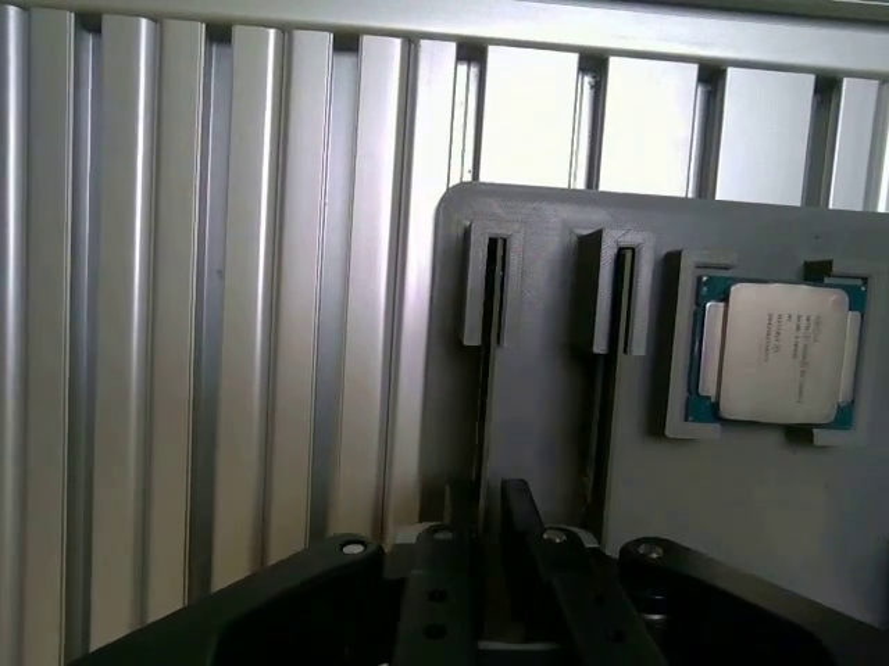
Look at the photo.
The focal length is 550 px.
breadth of the processor ... 5.2 cm
the slotted grey holder camera distance ... 17.5 cm
the processor distance to camera ... 16.4 cm
point-to-point distance the processor at (x=777, y=348)–the slotted grey holder at (x=545, y=346) ... 6.9 cm
